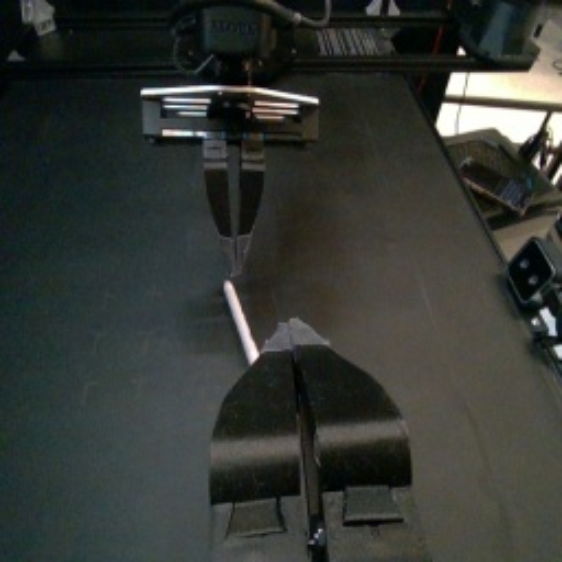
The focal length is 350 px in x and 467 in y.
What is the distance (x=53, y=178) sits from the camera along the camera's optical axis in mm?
468

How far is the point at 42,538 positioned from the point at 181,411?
0.398 ft

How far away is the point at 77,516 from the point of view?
269mm

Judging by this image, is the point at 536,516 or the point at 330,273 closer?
the point at 536,516

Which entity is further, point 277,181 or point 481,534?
point 277,181

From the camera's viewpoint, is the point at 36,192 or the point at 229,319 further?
the point at 36,192

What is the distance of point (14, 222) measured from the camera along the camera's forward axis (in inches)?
16.70

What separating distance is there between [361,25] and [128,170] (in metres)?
0.58

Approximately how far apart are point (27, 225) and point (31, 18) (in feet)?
1.51

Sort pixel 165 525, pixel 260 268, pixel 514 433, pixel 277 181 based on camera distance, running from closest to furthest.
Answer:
pixel 165 525
pixel 514 433
pixel 260 268
pixel 277 181

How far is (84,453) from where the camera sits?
29.3cm

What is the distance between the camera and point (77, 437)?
0.980ft

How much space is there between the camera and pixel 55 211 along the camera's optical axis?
0.44 metres

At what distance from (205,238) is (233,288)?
0.07 m

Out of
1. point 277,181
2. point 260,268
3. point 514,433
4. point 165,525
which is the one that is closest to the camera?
point 165,525

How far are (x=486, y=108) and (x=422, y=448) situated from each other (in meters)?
1.46

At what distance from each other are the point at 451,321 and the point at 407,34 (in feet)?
2.14

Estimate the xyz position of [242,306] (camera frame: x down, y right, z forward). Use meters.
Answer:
(0.017, -0.041, 0.376)

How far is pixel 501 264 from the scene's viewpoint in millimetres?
423

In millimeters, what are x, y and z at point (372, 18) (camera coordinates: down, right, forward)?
(-446, 204, 760)

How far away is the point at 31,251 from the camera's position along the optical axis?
403mm

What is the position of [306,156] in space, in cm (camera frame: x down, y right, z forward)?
(-14.4, 3.9, 51.6)

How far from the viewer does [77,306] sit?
0.37 metres
